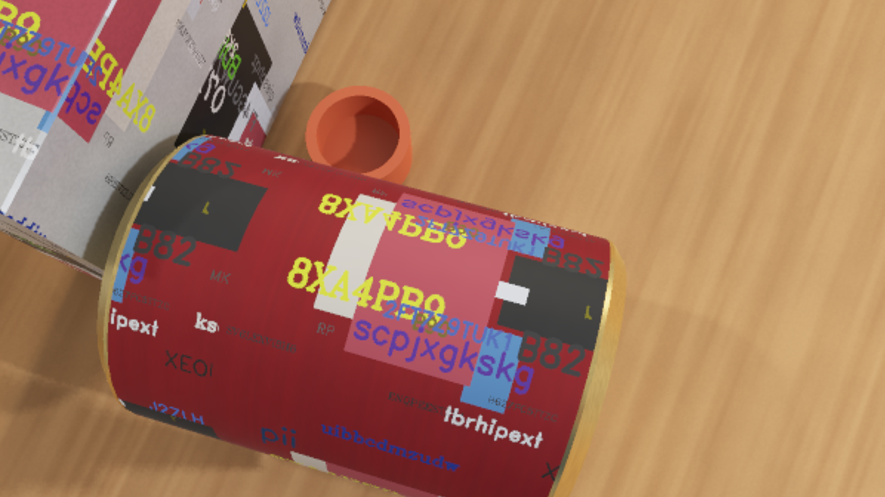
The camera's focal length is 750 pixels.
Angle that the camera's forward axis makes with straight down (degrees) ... 16
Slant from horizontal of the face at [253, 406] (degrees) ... 46
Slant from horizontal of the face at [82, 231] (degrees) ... 90
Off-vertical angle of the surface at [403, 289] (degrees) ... 82
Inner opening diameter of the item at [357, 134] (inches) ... 1.0
